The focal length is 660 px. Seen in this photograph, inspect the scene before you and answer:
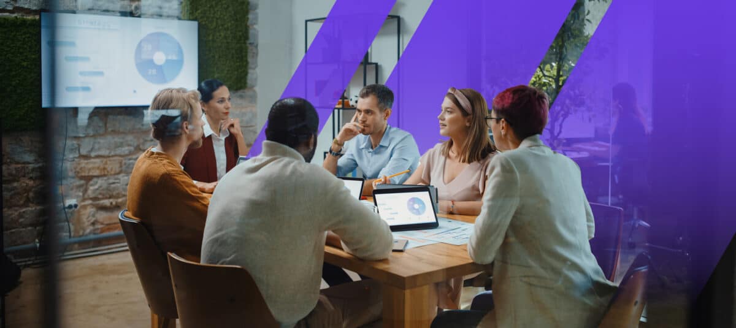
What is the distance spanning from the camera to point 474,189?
7.32ft

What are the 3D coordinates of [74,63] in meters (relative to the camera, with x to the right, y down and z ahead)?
(-1.09, -0.37, 2.44)

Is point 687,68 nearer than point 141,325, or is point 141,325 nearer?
point 687,68

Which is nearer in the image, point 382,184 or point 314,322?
point 314,322

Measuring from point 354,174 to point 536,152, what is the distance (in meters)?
0.66

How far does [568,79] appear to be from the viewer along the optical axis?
6.68 feet

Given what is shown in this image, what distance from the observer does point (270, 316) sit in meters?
1.87

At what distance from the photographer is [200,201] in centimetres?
213

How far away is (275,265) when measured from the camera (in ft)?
6.01

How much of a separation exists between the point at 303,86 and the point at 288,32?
0.66ft

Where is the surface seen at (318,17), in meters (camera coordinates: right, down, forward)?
(-0.17, -0.49, 2.21)

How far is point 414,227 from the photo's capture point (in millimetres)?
2270

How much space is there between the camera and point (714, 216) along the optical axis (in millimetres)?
2209

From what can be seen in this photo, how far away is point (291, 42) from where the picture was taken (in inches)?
86.4

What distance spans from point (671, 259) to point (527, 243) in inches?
29.1

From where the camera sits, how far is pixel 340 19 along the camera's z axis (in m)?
2.20

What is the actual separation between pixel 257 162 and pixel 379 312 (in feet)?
1.89

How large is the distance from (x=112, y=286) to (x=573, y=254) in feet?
5.78

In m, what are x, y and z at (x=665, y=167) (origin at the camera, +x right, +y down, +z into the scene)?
(0.96, 0.01, 2.13)

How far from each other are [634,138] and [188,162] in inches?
56.4

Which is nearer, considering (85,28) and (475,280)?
(475,280)
